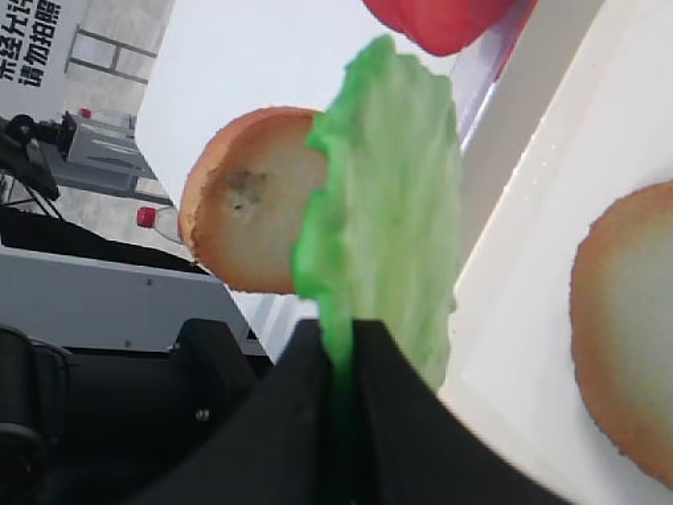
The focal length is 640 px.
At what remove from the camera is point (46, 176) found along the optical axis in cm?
109.8

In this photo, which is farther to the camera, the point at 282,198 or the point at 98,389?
the point at 98,389

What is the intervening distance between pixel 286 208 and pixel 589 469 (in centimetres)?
16.3

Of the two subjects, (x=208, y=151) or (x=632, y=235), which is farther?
(x=208, y=151)

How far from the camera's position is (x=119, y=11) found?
11.081 feet

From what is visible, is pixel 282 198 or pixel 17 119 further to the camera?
pixel 17 119

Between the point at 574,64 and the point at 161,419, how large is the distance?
317mm

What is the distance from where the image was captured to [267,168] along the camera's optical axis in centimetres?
28.5

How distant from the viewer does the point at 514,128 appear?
26.0cm

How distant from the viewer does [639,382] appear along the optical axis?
0.20 meters

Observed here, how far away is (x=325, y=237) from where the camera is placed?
0.368 ft

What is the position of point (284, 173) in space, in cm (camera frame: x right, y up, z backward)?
(-2.3, 3.6, -29.0)

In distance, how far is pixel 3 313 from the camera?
84.4 centimetres

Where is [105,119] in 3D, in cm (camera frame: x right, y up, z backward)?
(-44.9, 25.8, -125.4)

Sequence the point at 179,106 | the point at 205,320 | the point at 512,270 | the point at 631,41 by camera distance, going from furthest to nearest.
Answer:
the point at 179,106, the point at 205,320, the point at 512,270, the point at 631,41

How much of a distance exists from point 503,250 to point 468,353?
4.6cm

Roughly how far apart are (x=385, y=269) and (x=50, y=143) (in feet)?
3.83

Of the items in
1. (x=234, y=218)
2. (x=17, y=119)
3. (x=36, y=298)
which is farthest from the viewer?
(x=17, y=119)

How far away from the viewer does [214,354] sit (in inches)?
17.41

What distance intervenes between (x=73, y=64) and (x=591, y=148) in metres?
2.86

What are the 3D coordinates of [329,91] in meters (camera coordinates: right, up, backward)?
(-0.004, 0.098, -0.391)

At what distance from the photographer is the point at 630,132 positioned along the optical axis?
22.9cm

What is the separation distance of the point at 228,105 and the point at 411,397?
0.44 metres
